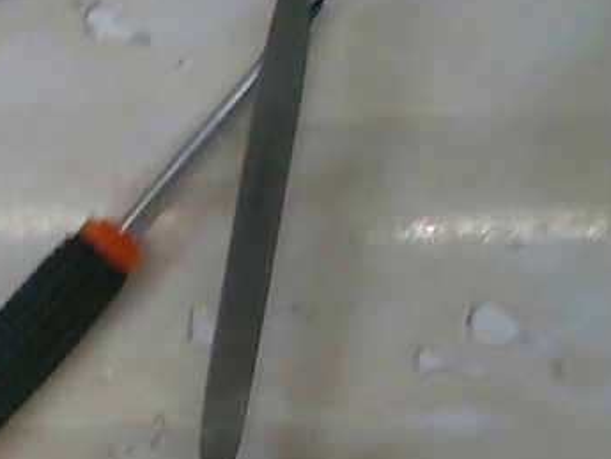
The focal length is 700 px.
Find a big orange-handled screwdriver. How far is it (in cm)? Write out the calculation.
Pixel: (39, 325)
Opposite edges: (7, 300), (67, 353)
Span in the image = √((67 − 7)² + (353 − 300)²) = 80 px
Real span ≈ 1.3 cm
Depth = focal length × real span ÷ span in the image = 700 × 1.3 ÷ 80 = 11.4 cm
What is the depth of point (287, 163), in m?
0.113
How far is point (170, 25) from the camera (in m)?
0.117
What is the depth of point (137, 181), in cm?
11.8
